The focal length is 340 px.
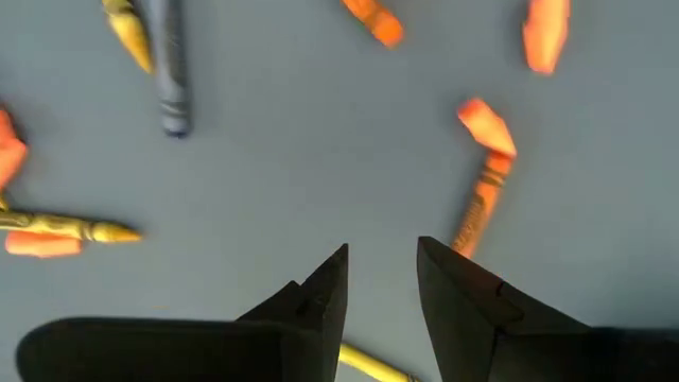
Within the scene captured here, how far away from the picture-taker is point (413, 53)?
0.13m

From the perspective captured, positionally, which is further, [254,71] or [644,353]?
[254,71]

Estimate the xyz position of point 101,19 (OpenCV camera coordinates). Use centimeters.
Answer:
(-8.8, -6.4, 12.4)

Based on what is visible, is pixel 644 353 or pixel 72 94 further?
pixel 72 94

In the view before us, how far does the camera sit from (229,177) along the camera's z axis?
0.490 feet

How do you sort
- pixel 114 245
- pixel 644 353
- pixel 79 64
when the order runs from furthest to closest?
pixel 114 245
pixel 79 64
pixel 644 353

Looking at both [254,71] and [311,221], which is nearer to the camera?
[254,71]

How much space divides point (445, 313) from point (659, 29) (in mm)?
132

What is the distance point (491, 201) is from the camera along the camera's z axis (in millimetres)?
148

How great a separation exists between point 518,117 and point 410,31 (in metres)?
0.06

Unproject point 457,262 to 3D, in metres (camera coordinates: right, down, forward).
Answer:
(0.029, 0.017, 0.086)

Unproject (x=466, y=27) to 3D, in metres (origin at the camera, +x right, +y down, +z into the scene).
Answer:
(0.045, -0.061, 0.123)

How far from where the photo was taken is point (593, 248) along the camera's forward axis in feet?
0.53

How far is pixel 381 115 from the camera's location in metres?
0.14

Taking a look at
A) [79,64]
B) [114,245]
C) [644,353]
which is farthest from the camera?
[114,245]

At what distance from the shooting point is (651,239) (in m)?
0.16

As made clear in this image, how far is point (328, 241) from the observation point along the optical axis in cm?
16.2

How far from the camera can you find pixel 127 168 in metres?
0.15

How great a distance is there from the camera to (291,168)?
14.7 centimetres

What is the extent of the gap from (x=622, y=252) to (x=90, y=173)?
247 mm

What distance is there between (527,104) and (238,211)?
0.426ft

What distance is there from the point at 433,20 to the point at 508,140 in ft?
0.17

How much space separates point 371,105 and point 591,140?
92 mm
